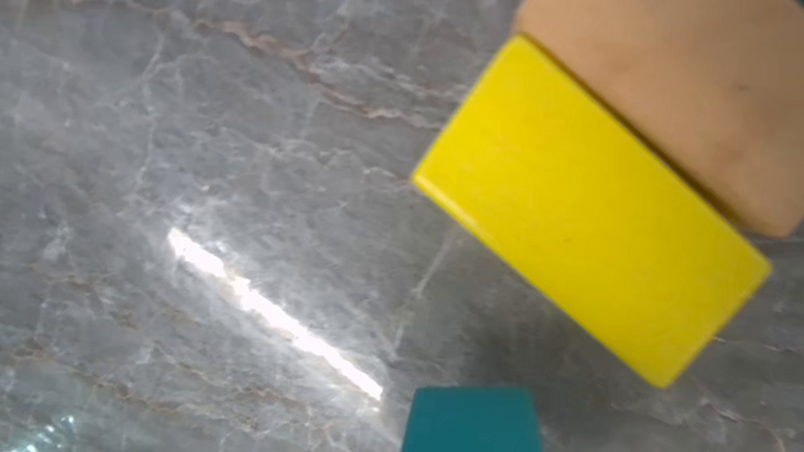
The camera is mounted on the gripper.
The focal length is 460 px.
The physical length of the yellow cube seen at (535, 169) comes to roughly 6.0cm.
